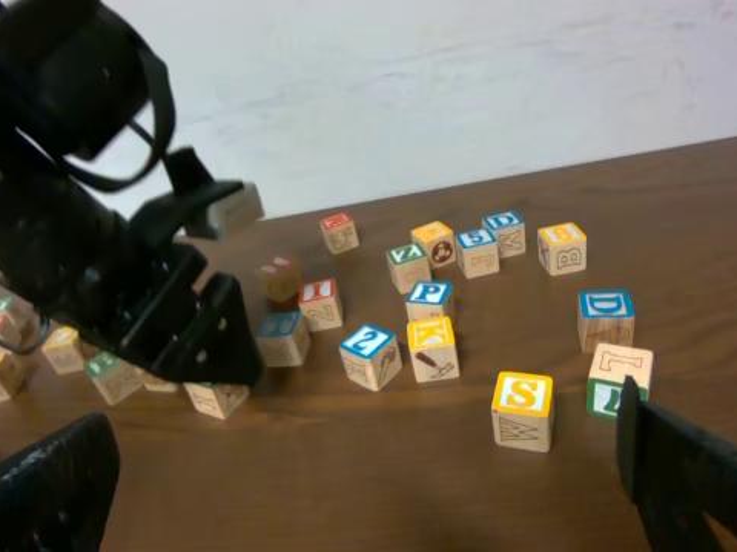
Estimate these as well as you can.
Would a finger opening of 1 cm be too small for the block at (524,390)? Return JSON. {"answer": true}
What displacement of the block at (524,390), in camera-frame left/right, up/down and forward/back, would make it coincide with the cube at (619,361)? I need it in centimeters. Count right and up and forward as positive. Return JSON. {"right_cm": 5.3, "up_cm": 1.6, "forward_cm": 0.1}
